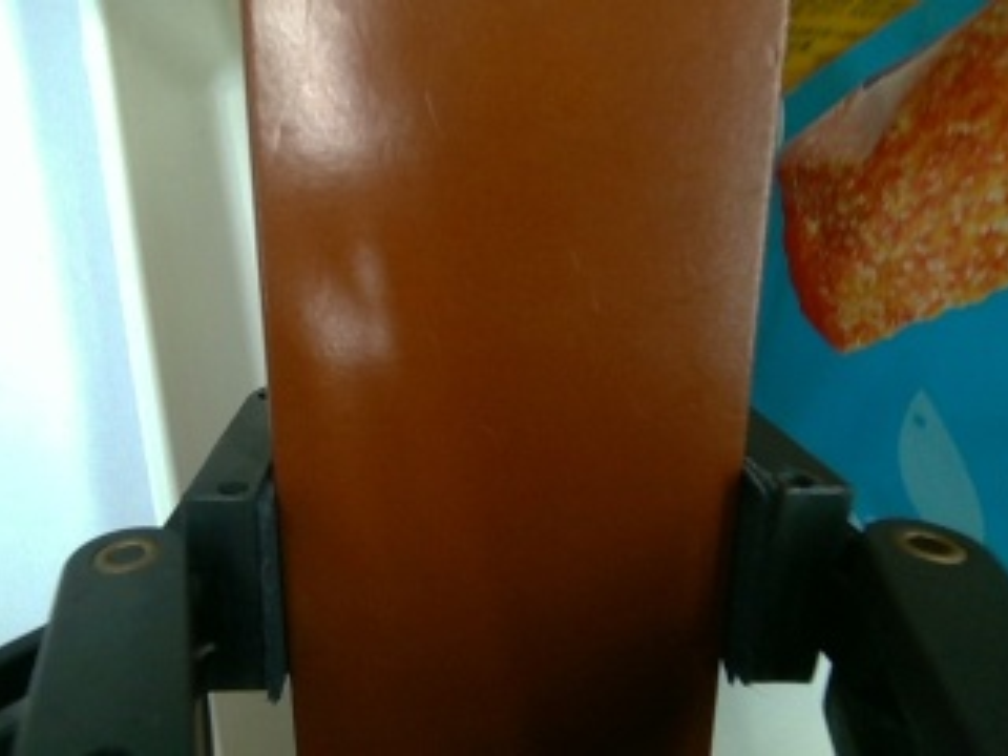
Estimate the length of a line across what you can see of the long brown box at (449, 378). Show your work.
True size ≈ 5.0 cm
Edges: (269, 378), (748, 378)
Apparent size = 748 - 269 = 479 px
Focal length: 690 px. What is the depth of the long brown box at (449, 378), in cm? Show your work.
Distance = focal length · true size / apparent size = 690 · 5.0 / 479 = 7.2 cm
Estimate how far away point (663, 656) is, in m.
0.073
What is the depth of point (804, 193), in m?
0.139
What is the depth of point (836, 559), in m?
0.069
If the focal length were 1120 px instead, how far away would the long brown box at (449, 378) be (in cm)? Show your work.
Distance = focal length · true size / apparent size = 1120 · 5.0 / 479 = 11.7 cm
